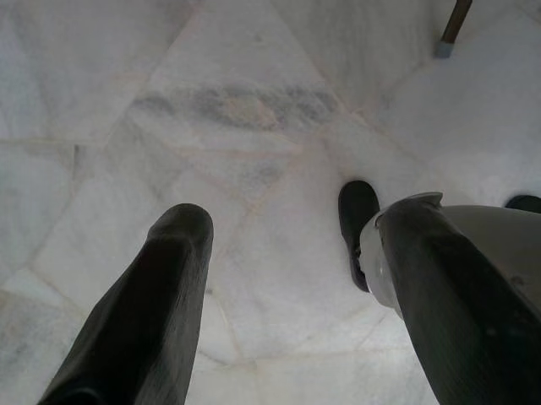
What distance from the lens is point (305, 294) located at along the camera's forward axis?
0.625 metres

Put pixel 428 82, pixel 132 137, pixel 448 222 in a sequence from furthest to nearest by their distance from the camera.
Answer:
pixel 132 137
pixel 428 82
pixel 448 222

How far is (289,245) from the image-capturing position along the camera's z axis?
623 millimetres

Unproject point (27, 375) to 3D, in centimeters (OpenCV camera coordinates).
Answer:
(-50.6, 35.5, 71.3)

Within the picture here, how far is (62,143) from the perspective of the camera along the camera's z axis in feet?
2.199

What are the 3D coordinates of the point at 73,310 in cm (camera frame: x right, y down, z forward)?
(-39.8, 21.5, 68.9)

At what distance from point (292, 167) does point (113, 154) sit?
0.341m

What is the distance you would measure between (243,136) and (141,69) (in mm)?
228

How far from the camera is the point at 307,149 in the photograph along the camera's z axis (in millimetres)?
608

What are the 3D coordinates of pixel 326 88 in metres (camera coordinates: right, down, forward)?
(0.091, -0.197, 0.597)

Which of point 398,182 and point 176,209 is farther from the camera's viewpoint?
point 398,182

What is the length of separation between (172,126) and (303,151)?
245mm

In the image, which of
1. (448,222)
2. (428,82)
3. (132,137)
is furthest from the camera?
(132,137)

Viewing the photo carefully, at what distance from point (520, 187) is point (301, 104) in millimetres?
390

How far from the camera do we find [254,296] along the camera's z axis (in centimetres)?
63.8

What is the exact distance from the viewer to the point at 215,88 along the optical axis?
2.038ft

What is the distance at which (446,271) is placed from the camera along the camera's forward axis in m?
0.069

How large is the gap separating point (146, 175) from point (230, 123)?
187 mm

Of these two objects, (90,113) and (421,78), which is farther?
(90,113)

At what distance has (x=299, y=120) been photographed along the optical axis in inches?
23.86

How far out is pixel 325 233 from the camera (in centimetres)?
61.3

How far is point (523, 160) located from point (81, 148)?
78.8 cm

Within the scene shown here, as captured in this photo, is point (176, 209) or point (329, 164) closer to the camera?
point (176, 209)
